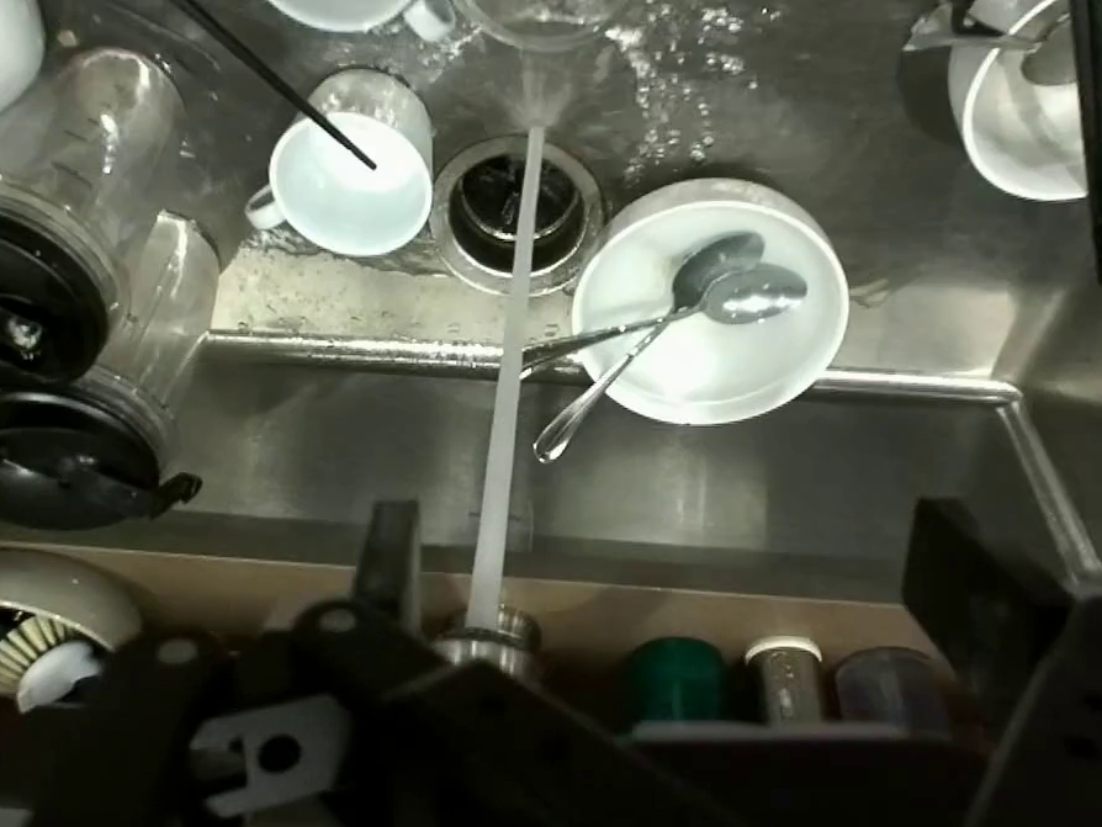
**Question:** From the camera's view, is it untrue that the handle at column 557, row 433 is not to the right of the cup?
(A) no
(B) yes
**Answer:** (B)

**Question:** If the handle and the cup swapped places, on which side of the handle would the cup then be in the image, right or left?
(A) left
(B) right
**Answer:** (B)

